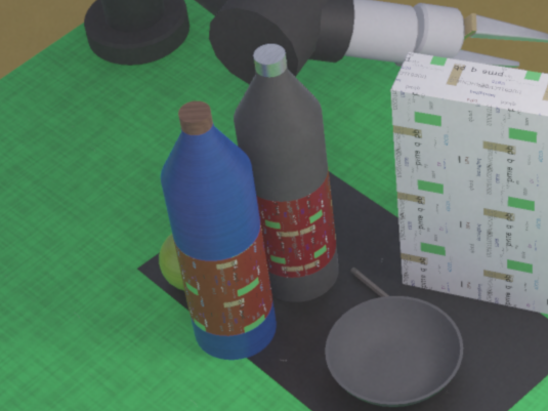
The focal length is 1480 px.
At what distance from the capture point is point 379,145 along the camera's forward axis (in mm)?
1753

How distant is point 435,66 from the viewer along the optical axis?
1414 mm

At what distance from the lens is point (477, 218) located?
1482 millimetres

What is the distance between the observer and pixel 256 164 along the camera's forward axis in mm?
1457

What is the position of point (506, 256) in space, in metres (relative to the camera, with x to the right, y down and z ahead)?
(0.237, 0.052, 1.507)

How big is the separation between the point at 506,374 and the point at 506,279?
0.100 metres

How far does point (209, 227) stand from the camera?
4.605 feet

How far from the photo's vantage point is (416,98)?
1395 millimetres

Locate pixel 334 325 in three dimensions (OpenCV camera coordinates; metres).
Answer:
(0.062, 0.123, 1.520)

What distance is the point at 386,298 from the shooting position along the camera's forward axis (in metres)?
1.538

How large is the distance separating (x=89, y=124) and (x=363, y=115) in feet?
1.113

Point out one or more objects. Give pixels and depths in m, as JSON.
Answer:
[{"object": "bottle", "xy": [289, 177], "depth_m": 1.461}, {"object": "box", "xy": [500, 182], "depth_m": 1.435}, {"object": "bowl", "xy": [393, 351], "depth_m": 1.530}]

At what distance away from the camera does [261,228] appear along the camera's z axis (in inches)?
60.16

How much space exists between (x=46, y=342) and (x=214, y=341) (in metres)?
0.192
